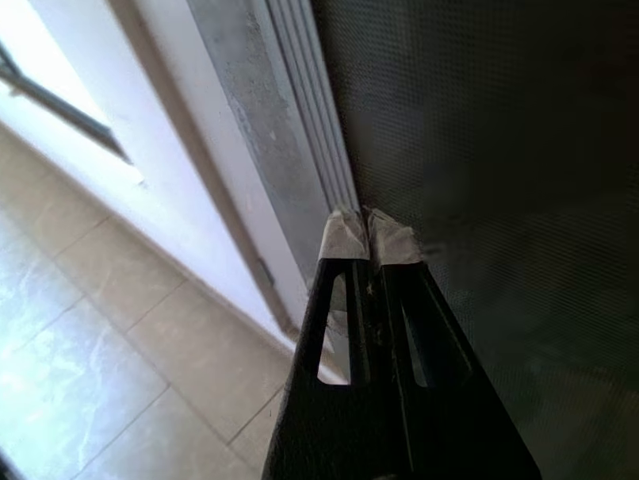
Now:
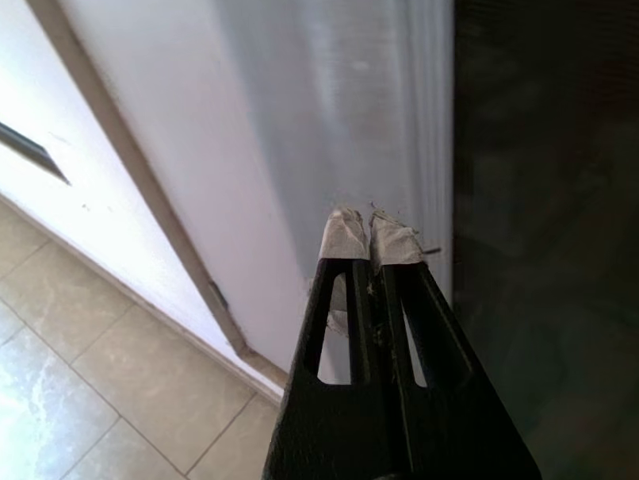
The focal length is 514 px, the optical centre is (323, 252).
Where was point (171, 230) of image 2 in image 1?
[223, 206]
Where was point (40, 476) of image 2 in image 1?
[96, 435]
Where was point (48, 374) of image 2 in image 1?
[105, 341]
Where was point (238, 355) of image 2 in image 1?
[282, 331]
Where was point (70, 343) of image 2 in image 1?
[124, 314]
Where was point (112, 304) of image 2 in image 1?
[164, 279]
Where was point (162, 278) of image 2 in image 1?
[212, 254]
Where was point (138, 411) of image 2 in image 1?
[186, 380]
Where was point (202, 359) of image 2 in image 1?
[247, 334]
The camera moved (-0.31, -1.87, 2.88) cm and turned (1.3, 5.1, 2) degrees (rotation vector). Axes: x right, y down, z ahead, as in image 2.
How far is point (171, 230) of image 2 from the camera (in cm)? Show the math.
In image 1: (223, 206)
Lens distortion: small
Corrected for the turn = (223, 206) rotated by (-1.3, -5.1, -2) degrees = (173, 221)
Parallax in y = 221 - 230 = -9 px, too small to triangulate
Depth by eye ≈ 101.1 cm
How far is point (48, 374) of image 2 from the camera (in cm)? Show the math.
In image 1: (105, 341)
Lens distortion: small
Corrected for the turn = (105, 341) rotated by (-1.3, -5.1, -2) degrees = (51, 366)
Parallax in y = 366 - 374 = -8 px, too small to triangulate
Depth by eye ≈ 170.5 cm
